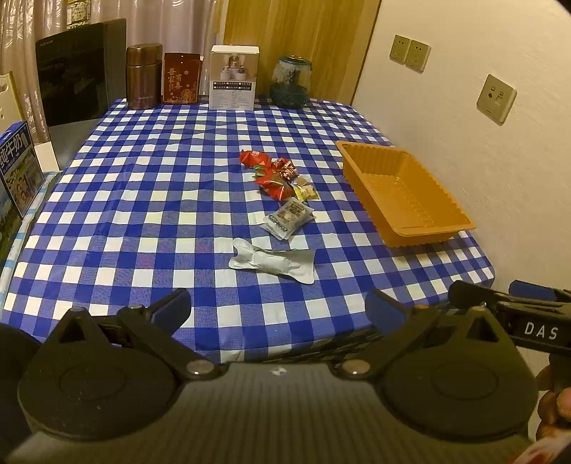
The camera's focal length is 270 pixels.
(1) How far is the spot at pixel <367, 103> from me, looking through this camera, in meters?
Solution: 0.861 meters
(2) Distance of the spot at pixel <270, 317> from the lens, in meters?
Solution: 0.310 meters
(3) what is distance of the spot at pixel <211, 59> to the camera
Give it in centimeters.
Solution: 61.9 centimeters
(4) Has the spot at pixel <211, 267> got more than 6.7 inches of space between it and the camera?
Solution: yep
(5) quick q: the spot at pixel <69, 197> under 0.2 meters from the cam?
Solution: nope
